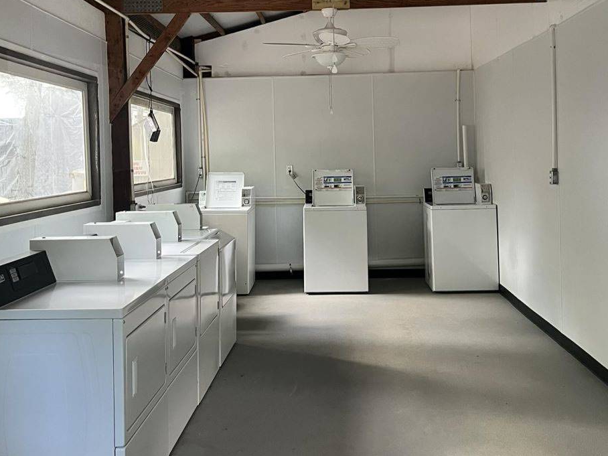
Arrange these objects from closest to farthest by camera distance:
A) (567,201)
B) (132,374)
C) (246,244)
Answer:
1. (132,374)
2. (567,201)
3. (246,244)

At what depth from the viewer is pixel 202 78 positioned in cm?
742

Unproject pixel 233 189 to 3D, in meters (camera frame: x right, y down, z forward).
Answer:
(-0.77, -0.42, 6.92)

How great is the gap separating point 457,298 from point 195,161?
3443 mm

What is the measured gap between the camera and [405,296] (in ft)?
20.7

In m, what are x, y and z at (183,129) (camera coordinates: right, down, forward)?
(-1.42, -1.17, 7.47)

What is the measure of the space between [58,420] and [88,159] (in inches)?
104

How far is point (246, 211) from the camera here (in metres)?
6.55

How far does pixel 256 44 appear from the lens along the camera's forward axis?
24.4 feet

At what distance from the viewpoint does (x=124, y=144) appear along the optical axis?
4.88m

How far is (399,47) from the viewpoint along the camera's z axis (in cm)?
730

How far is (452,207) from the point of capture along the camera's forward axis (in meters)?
6.35

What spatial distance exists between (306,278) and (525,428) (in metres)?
3.49

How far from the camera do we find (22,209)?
366 centimetres

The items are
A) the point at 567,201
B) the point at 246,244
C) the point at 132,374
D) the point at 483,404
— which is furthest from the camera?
the point at 246,244

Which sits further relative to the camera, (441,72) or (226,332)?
(441,72)

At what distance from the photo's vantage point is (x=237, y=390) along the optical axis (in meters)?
3.81

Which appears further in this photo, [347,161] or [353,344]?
[347,161]

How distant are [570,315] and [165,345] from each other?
2883 mm

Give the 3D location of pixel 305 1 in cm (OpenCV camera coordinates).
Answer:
(1, -176, 489)

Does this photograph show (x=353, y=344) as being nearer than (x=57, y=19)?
No

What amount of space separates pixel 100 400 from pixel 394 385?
6.77 feet

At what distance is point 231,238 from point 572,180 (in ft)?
8.04
